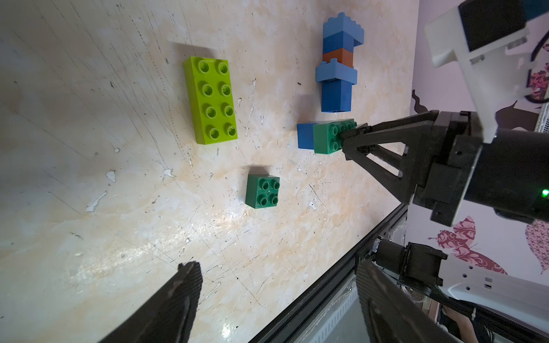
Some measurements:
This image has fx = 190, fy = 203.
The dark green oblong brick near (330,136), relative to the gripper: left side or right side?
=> right
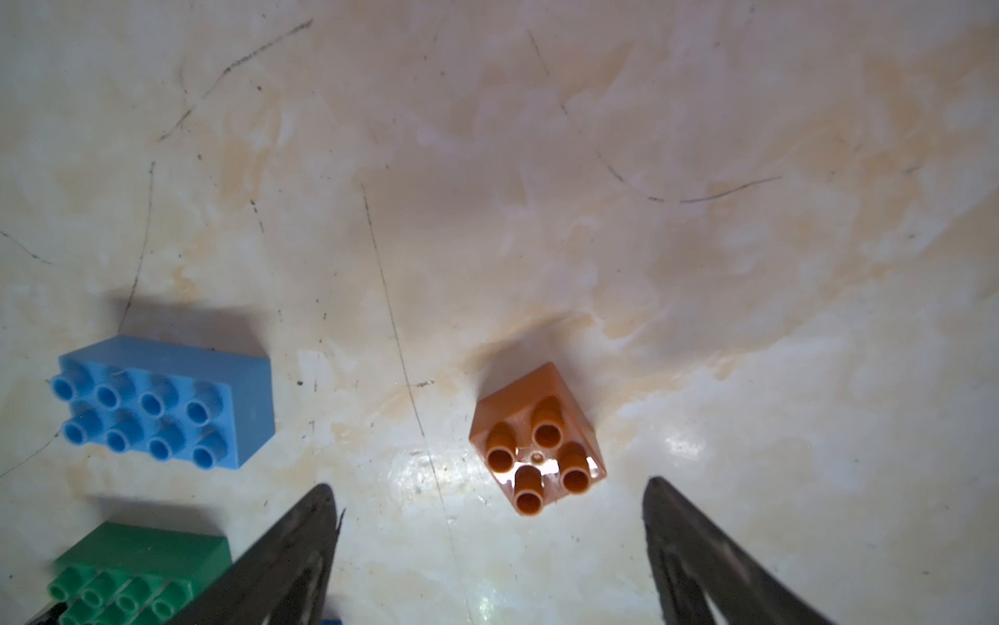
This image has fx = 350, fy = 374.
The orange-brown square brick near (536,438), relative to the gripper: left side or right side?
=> right
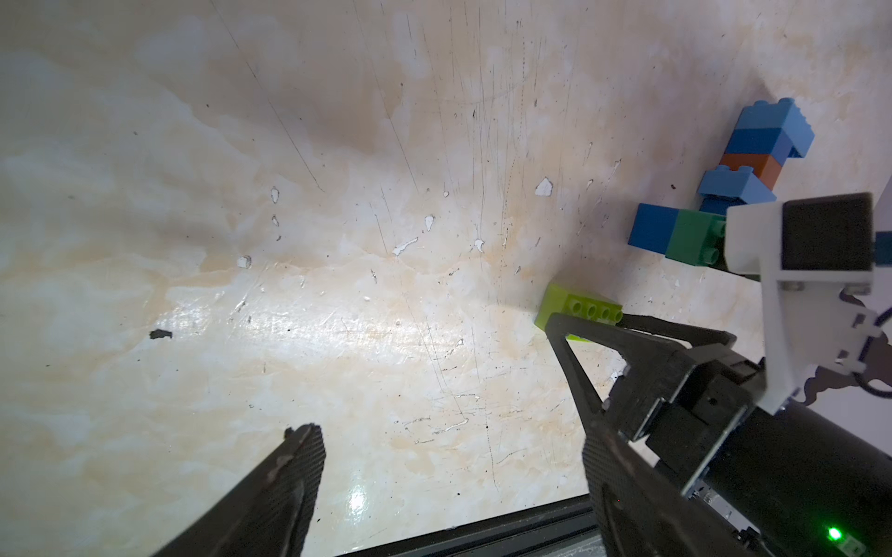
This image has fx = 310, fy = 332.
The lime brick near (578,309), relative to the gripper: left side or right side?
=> right
